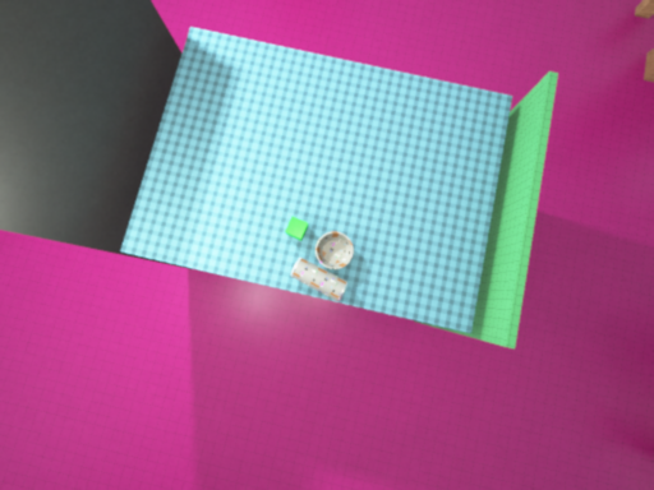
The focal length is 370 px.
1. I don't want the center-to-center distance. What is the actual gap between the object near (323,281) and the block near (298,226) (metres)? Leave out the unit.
0.044
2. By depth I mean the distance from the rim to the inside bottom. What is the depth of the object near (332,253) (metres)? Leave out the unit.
0.034
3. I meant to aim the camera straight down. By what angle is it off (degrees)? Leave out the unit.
8
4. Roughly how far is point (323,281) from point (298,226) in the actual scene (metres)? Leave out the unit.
0.147
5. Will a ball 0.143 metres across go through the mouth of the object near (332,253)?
No
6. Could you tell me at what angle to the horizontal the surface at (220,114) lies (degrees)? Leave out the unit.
0
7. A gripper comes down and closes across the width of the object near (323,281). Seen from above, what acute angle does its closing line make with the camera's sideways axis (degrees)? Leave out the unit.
63
